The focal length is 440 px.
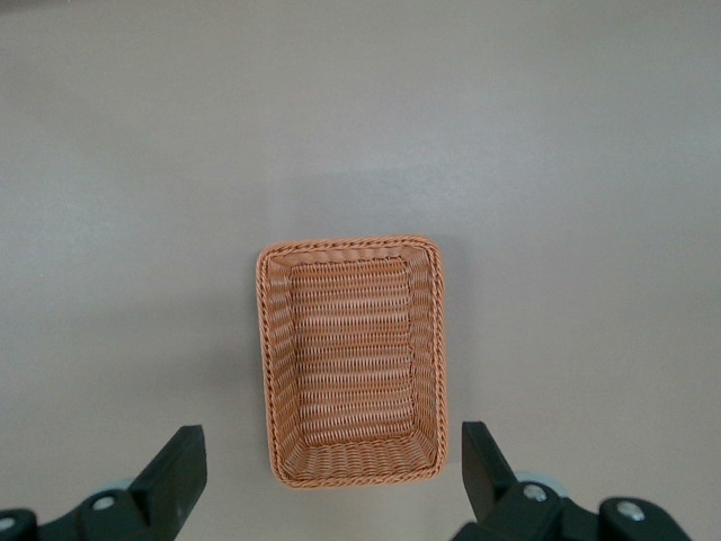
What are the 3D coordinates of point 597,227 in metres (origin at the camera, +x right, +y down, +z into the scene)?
(0.340, -0.066, 0.630)

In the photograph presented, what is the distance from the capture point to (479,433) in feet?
0.449

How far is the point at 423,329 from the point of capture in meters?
0.605

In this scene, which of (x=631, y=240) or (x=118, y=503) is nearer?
(x=118, y=503)

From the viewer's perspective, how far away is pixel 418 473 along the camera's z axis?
1.912ft

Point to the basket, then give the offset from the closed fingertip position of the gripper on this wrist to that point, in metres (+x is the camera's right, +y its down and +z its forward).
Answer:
(352,361), offset (-0.006, 0.070, 0.472)

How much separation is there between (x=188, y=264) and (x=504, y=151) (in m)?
0.478

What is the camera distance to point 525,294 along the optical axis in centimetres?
63.7

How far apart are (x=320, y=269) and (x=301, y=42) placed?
31.7 cm

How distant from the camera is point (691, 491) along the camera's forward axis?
669 millimetres

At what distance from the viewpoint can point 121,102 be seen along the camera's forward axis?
23.72 inches

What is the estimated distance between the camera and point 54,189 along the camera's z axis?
24.06 inches

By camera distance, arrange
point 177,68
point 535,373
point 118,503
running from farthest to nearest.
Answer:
point 535,373 > point 177,68 > point 118,503

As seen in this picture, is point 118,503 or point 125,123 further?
point 125,123

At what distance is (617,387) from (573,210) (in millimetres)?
276

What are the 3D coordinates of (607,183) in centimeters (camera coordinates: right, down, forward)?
(35.2, -12.8, 62.4)

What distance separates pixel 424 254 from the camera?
582mm

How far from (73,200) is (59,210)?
0.026 m
